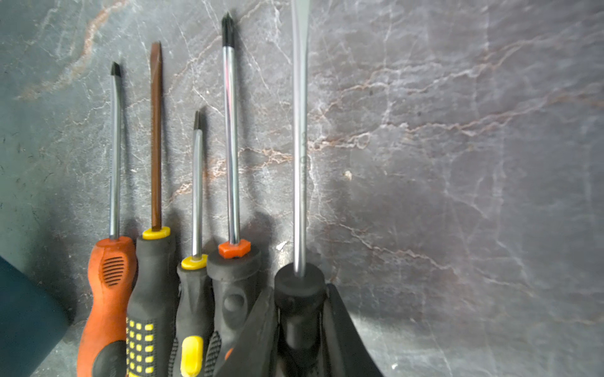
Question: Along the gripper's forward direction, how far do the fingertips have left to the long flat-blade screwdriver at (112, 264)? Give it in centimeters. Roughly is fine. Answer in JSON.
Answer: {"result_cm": 3}

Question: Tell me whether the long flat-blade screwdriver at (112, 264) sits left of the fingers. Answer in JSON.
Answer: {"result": true}

